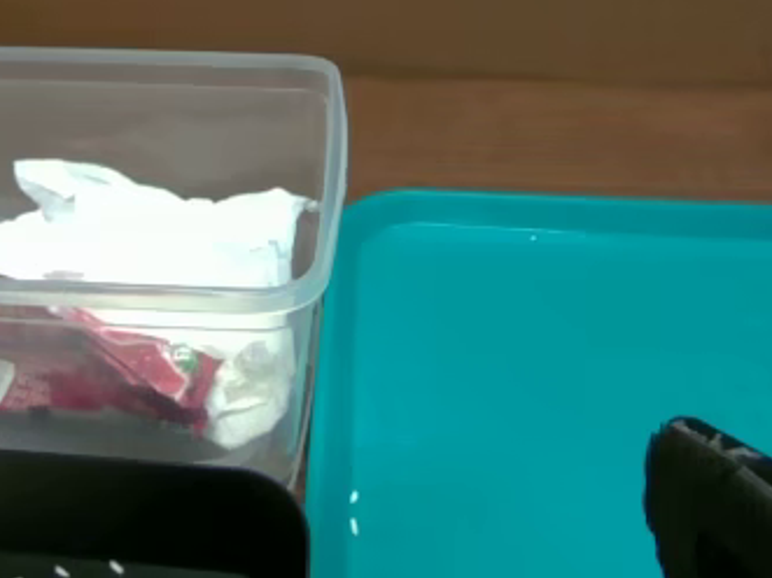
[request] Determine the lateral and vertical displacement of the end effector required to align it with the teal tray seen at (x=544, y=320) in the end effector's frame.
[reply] 12.1 cm right / 14.6 cm down
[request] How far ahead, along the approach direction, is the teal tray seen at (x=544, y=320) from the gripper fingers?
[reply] 22.3 cm
